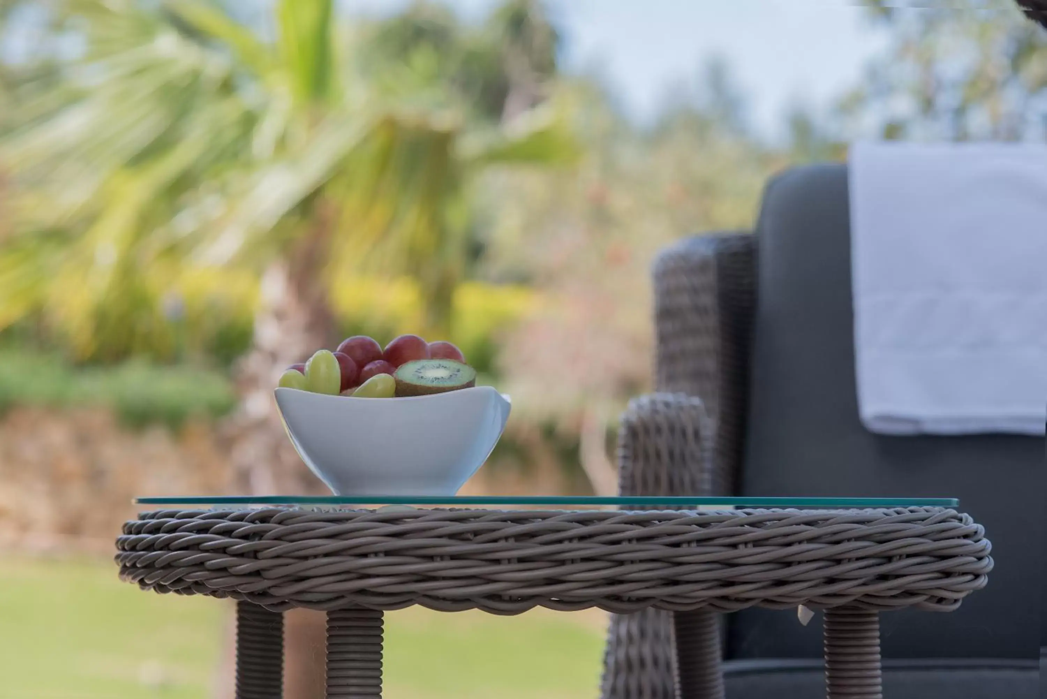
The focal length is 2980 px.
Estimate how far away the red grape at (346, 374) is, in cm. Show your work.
Edge pixels: (338, 351), (345, 390)
Physical size ≈ 2.5 cm
Apparent size = √((345 − 338)² + (390 − 351)²) = 40 px
Depth = focal length × physical size / apparent size = 2980 × 2.5 / 40 = 186.2 cm
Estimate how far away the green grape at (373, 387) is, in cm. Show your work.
Edge pixels: (351, 394), (394, 394)
Physical size ≈ 2.7 cm
Apparent size = 394 − 351 = 43 px
Depth = focal length × physical size / apparent size = 2980 × 2.7 / 43 = 187.1 cm
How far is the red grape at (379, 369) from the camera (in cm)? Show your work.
Edge pixels: (358, 378), (395, 367)
Physical size ≈ 2.5 cm
Apparent size = √((395 − 358)² + (378 − 367)²) = 39 px
Depth = focal length × physical size / apparent size = 2980 × 2.5 / 39 = 191.0 cm
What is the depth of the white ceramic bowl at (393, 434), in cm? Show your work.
Edge pixels: (280, 412), (511, 411)
Physical size ≈ 14.2 cm
Apparent size = √((511 − 280)² + (412 − 411)²) = 231 px
Depth = focal length × physical size / apparent size = 2980 × 14.2 / 231 = 183.2 cm
